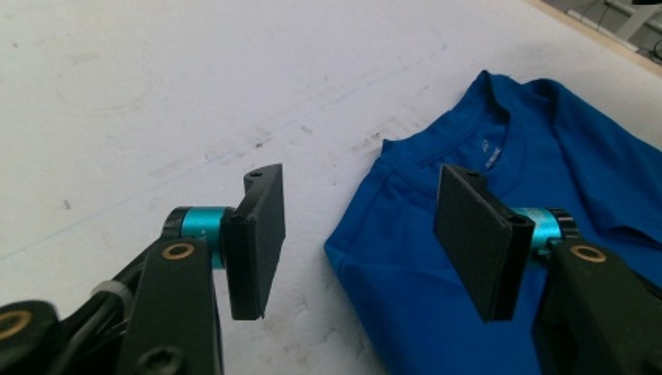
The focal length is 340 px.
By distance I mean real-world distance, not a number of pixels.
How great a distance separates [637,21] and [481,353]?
2845 mm

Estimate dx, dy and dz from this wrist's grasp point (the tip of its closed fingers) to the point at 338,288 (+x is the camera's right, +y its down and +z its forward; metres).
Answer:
(-0.007, 0.044, 0.044)

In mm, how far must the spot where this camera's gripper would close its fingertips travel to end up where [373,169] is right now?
78

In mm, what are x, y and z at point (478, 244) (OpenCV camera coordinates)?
(36, 14, 83)

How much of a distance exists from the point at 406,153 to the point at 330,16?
0.17 meters

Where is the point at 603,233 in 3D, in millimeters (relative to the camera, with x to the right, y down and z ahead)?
(168, 28, 208)

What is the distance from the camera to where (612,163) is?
0.25m

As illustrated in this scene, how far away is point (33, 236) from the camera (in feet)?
0.47

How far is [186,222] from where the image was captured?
8.0 centimetres

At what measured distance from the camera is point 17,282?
0.13m

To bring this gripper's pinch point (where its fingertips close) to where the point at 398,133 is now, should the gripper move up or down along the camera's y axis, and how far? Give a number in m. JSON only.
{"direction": "up", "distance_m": 0.038}

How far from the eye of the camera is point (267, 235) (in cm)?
8.8

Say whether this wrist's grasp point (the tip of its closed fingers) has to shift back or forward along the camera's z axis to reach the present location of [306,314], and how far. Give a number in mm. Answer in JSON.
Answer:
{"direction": "forward", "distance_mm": 34}

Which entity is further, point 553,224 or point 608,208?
point 608,208

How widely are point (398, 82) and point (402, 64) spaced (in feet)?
0.09

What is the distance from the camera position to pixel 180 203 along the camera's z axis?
16.6 cm

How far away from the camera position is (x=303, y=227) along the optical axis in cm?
17.1

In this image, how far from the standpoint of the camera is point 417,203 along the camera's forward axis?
0.619 feet

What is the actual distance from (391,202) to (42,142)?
0.596 feet

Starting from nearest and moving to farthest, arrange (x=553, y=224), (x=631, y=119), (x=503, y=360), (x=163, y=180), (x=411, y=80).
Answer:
(x=553, y=224) < (x=503, y=360) < (x=163, y=180) < (x=411, y=80) < (x=631, y=119)

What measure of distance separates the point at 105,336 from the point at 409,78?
0.852 ft

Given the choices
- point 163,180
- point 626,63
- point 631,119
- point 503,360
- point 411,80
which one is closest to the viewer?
point 503,360

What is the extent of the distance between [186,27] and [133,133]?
4.44 inches

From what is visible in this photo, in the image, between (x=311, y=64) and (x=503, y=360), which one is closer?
(x=503, y=360)

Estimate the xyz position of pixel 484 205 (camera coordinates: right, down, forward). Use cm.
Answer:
(3.7, 0.4, 8.2)

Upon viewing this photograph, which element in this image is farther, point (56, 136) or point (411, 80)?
point (411, 80)

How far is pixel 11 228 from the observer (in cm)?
14.3
